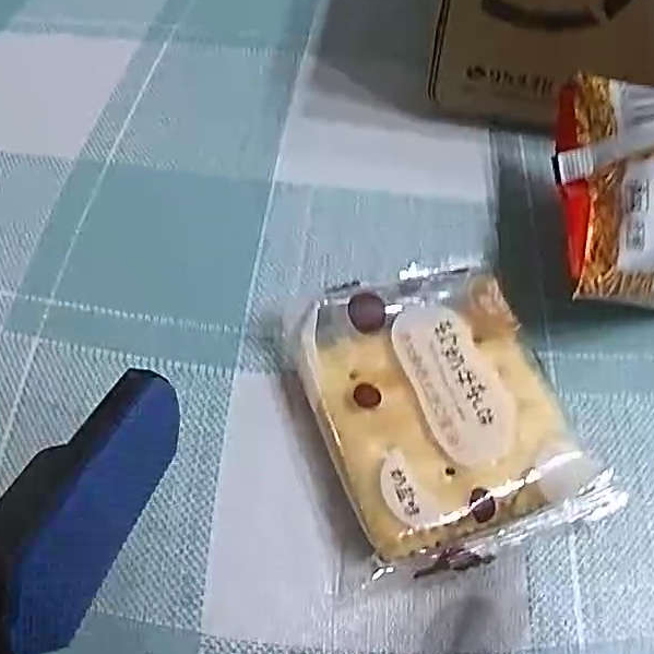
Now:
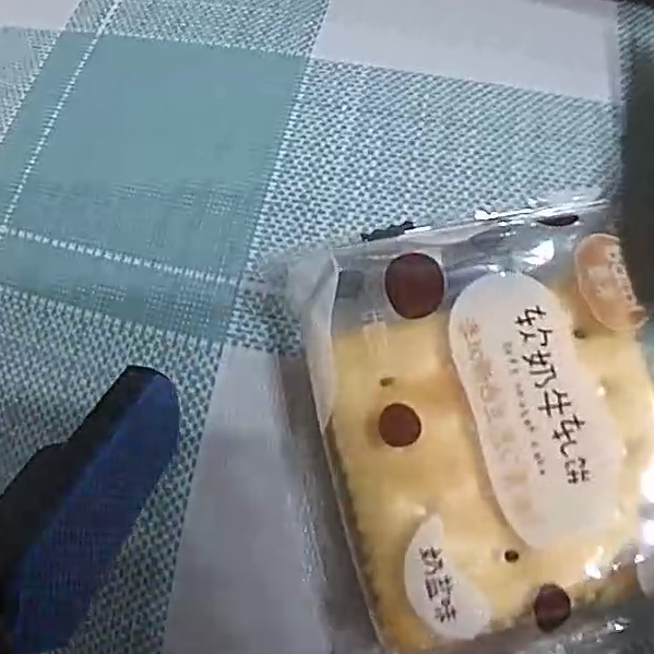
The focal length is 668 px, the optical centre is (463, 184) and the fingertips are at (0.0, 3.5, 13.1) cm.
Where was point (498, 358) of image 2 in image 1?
[426, 353]
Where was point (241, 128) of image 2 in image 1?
[229, 230]
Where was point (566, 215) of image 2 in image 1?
[460, 269]
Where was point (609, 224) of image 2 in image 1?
[490, 271]
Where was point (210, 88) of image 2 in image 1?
[201, 203]
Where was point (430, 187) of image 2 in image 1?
[368, 260]
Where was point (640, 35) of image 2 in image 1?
[506, 153]
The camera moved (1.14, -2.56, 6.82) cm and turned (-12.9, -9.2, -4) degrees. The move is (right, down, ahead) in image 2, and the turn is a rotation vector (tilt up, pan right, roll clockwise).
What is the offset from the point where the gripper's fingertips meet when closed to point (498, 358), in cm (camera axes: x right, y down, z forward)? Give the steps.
Same point in image 1: (426, 353)
Lens distortion: small
Corrected for the turn = (426, 353) rotated by (12.9, 9.2, 4) degrees = (527, 200)
Parallax in y = 200 - 358 = -158 px
Pixels from centre = 200 - 184 = 16 px
Depth = (focal length * move down - pixels from centre * move ahead) / parallax = (668 * (-2.56) - 16 * 6.82) / (-158) = (-1710.08 - 109.12) / (-158) = -1819.2 / (-158) = 11.5 cm
Right of the camera = (x - centre x) * depth / focal length = (498 - 463) * 11.5 / 668 = 0.6 cm
Down from the camera = (y - centre y) * depth / focal length = (358 - 184) * 11.5 / 668 = 3.0 cm
From the fingertips = (right, down, depth) - fingertips = (0.6, 3.0, 11.5) - (0.0, 3.5, 13.1) = (0.6, -0.5, -1.6) cm
Between the fingers? yes
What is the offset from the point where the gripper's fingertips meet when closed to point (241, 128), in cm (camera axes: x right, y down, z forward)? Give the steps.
Same point in image 1: (229, 230)
Lens distortion: small
Corrected for the turn = (229, 230) rotated by (12.9, 9.2, 4) degrees = (345, 67)
Parallax in x = 345 - 241 = 104 px
Pixels from centre = 345 - 463 = -118 px
Depth = (focal length * move right - pixels from centre * move ahead) / parallax = (668 * 1.14 - (-118) * 6.82) / 104 = (761.52 - (-804.76)) / 104 = 1566.28 / 104 = 15.1 cm
Right of the camera ~ -5.2 cm
Down from the camera ~ -1.3 cm
From the fingertips = (right, down, depth) - fingertips = (-5.2, -1.3, 15.1) - (0.0, 3.5, 13.1) = (-5.2, -4.8, 2.0) cm
Between the fingers? no
